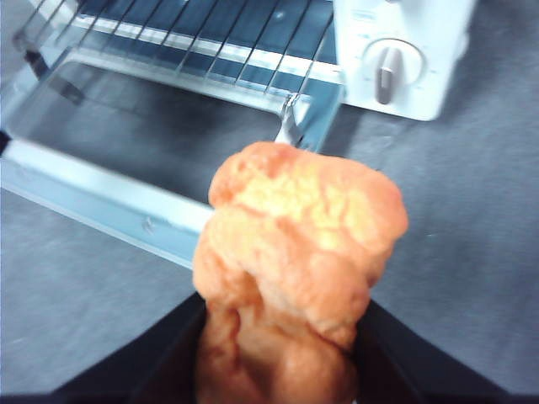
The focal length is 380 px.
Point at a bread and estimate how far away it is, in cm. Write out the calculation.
Pixel: (295, 252)
Opposite edges: (193, 262), (368, 302)
Span in the image = √((368 - 193)² + (302 - 262)²) = 180 px
True span ≈ 4.4 cm
Distance from the camera = focal length × true span / span in the image = 380 × 4.4 / 180 = 9.3 cm
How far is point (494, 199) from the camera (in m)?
0.268
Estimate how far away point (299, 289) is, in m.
0.081
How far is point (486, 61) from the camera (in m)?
0.315
